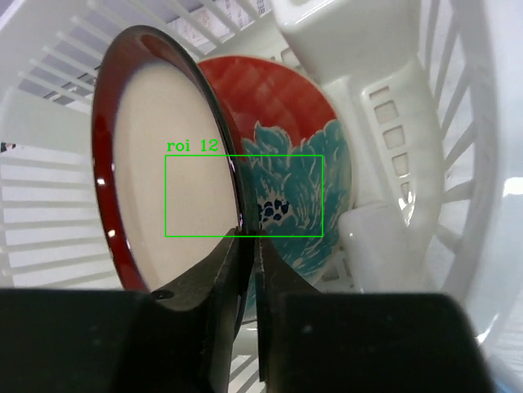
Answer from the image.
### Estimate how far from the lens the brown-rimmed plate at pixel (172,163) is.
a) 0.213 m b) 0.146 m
a

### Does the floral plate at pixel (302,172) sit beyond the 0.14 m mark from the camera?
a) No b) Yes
b

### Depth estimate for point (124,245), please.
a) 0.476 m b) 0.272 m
b

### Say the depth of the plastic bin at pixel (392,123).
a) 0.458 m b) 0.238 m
b

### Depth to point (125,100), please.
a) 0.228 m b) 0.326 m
a

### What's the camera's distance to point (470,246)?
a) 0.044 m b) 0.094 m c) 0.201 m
b

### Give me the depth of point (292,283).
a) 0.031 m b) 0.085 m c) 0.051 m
b

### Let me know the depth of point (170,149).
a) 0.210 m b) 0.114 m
a

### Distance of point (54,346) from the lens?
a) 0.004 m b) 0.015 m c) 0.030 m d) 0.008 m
c

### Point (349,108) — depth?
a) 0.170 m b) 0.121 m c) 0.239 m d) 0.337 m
c

